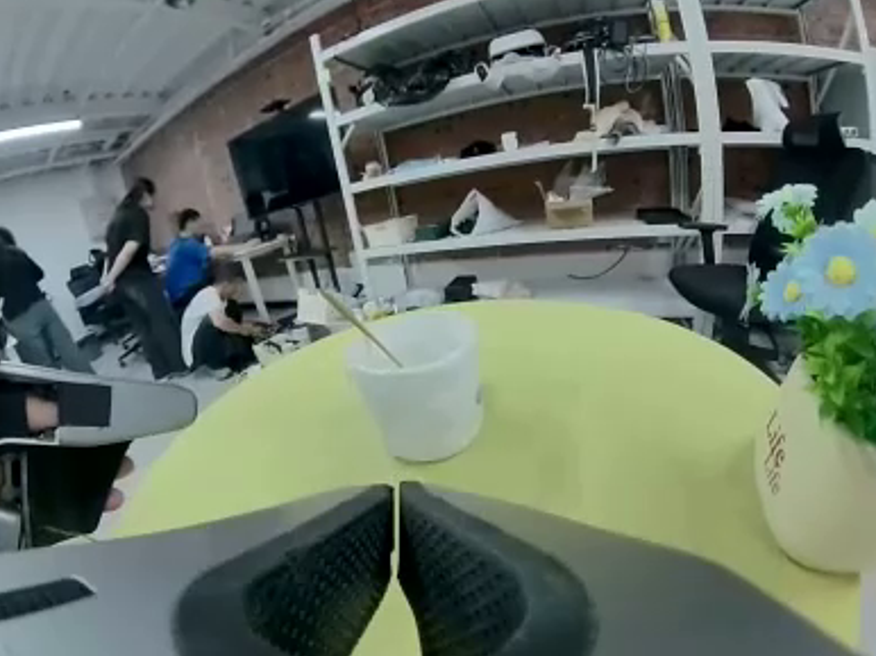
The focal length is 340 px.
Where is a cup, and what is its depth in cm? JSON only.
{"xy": [425, 405], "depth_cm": 23.7}
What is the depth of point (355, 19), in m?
2.35
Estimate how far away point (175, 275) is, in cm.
281.6
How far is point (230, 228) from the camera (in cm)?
347.4
